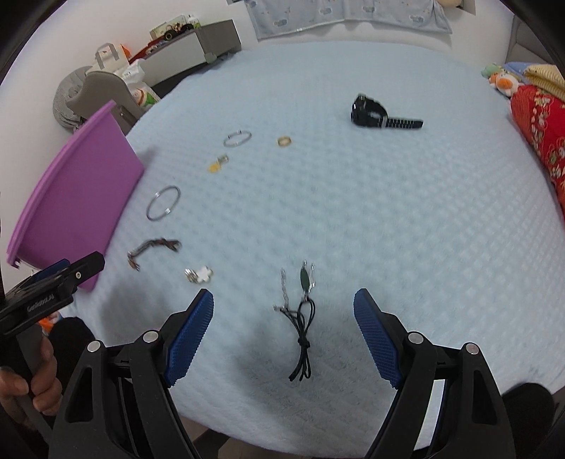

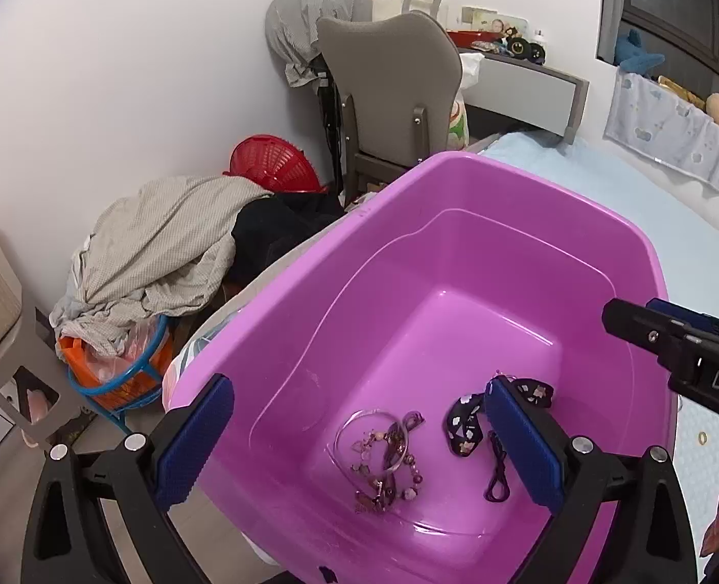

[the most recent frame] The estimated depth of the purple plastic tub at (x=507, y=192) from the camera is 11.5 inches.
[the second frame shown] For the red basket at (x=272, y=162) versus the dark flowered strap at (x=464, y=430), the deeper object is the red basket.
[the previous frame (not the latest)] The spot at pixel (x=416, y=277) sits 7.3 inches from the camera.
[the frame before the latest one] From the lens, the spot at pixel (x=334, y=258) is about 8.5 inches away.
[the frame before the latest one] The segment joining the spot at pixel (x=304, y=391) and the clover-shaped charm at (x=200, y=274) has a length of 6.5 inches.
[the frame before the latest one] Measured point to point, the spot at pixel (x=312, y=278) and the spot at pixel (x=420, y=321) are 4.6 inches apart.
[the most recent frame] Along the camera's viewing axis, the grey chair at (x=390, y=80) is 27.1 inches out.
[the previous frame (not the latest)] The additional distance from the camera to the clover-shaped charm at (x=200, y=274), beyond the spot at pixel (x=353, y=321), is 2.0 inches.
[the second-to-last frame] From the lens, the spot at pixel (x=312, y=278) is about 8.2 inches away.
